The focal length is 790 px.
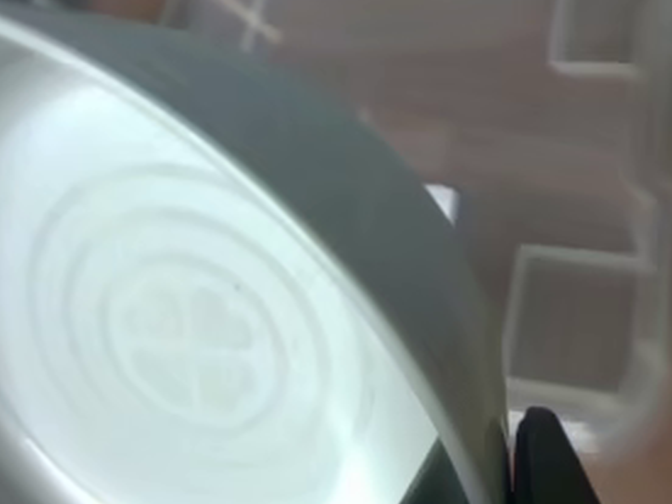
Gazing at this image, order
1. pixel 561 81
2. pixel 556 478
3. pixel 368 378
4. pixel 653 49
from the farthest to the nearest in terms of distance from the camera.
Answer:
pixel 561 81
pixel 653 49
pixel 368 378
pixel 556 478

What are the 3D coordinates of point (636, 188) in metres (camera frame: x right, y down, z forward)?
(0.153, -0.032, 0.383)

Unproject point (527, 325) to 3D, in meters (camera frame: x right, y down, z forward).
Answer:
(0.098, 0.037, 0.397)

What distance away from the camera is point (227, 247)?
0.373ft

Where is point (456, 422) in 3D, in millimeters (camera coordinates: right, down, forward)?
(11, 16, 74)

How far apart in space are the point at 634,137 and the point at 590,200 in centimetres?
4.0

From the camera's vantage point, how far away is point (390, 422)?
0.113 m

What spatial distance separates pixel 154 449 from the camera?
13.0 cm

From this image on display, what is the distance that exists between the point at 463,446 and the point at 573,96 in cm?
36.8

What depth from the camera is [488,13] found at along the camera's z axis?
0.444m

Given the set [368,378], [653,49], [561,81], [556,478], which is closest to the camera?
[556,478]

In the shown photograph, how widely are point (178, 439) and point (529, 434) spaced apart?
0.203ft

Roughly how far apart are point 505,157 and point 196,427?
0.328 metres

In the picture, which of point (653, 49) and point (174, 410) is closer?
point (174, 410)

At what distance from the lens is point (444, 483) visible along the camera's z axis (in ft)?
0.250

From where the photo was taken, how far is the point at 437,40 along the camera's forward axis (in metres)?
0.459

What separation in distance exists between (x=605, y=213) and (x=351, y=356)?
309 mm

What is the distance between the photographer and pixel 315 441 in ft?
0.394

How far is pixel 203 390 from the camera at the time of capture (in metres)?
0.124

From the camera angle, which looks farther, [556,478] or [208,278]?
[208,278]

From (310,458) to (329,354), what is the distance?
18 mm

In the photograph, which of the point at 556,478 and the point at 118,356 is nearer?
the point at 556,478

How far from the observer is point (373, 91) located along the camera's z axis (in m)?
0.475
